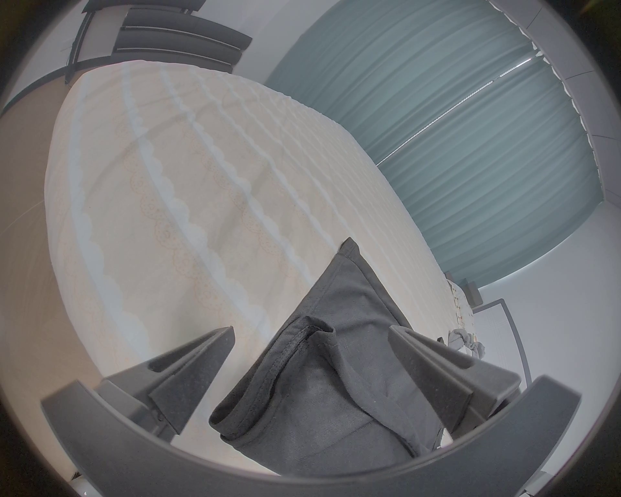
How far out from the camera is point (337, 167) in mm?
447

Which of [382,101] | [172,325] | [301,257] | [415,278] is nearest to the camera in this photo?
[172,325]

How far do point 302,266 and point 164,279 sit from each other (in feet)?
0.443

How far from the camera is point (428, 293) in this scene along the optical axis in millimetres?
540

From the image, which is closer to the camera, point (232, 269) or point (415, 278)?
point (232, 269)

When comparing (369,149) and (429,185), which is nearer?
(429,185)

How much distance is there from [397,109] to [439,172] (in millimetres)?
646

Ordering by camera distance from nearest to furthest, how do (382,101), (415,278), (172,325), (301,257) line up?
(172,325)
(301,257)
(415,278)
(382,101)

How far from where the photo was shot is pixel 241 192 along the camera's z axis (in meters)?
0.174

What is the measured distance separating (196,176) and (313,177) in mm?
217

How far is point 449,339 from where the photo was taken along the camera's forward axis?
0.523 metres

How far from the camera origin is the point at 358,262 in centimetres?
25.4

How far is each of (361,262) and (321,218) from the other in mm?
93

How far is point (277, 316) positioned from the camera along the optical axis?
14.4 cm

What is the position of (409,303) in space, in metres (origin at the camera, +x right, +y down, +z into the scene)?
(0.242, 0.135, 0.362)

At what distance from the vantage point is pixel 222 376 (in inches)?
3.62

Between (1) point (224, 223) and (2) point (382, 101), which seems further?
(2) point (382, 101)

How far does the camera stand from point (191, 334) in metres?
0.093

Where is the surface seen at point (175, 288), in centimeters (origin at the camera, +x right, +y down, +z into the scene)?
(-9.6, 2.8, 9.8)

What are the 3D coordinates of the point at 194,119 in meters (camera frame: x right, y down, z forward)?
(-0.162, -0.181, 0.168)

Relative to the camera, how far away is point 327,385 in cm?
13.4

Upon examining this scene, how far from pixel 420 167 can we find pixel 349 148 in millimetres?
893

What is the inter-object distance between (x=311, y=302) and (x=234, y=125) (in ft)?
0.959
